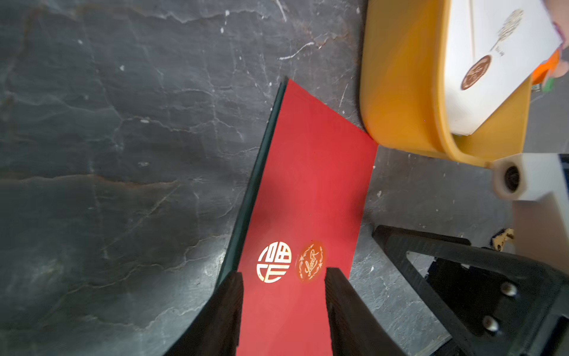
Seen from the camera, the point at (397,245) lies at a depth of 13.8 cm.
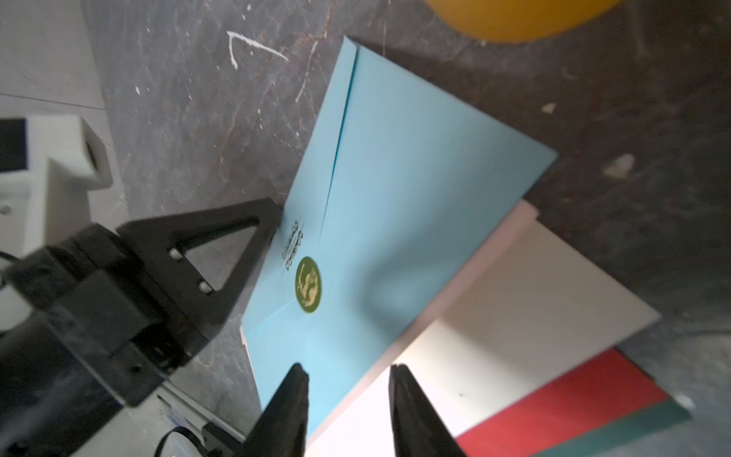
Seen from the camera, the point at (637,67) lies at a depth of 7.4 cm.
